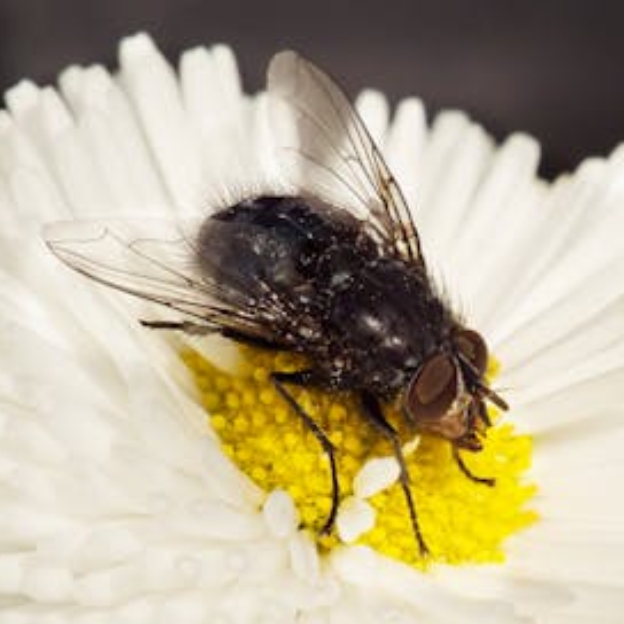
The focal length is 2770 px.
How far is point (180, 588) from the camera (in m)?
0.064
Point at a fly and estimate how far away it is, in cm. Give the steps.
Position in the image: (315, 281)
Endpoints: (49, 225), (489, 423)
Span in pixels = sqrt((489 - 49)^2 + (423 - 225)^2) = 482 px
Physical span: about 1.2 cm
Depth = focal length * physical span / span in pixels = 2770 * 1.2 / 482 = 6.9 cm
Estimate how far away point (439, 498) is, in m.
0.069
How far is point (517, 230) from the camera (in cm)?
7.5
